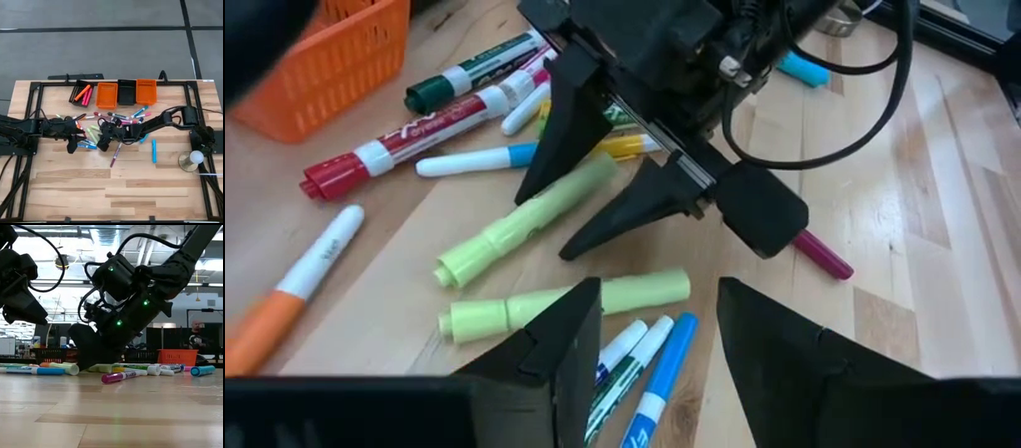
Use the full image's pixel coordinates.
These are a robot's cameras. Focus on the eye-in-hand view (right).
What planar move lines the claw up with the orange bin at x=318, y=62, no forward motion?
1. 6.3 inches to the left, then 2.5 inches down
2. 6.3 inches to the right, then 2.5 inches up
3. 6.3 inches to the right, then 2.5 inches down
4. 6.3 inches to the left, then 2.5 inches up

4.

is the red marker at x=413, y=139 on the gripper's right side
1. No
2. Yes

1.

How far is the red marker at x=413, y=139 in front of your fingers, counting only the gripper's forward direction?
1. 4.8 inches
2. 7.6 inches
3. 12.0 inches
4. 3.1 inches

1.

To aim straight at the red marker at x=413, y=139, how far up or down in the gripper's frame should the gripper travel?
1. 1.0 inches down
2. 1.0 inches up

2.

